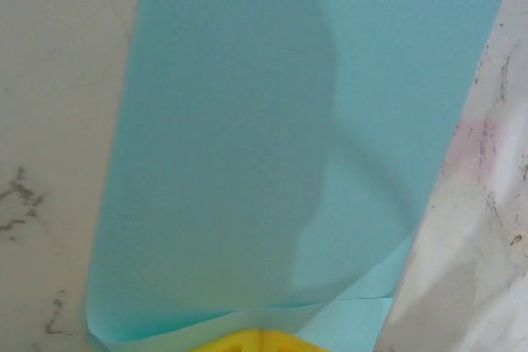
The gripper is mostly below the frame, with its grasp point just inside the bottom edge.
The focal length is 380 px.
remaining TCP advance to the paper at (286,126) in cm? It's 0.8 centimeters.
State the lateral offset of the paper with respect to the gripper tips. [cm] Should be 0.5 centimeters right.
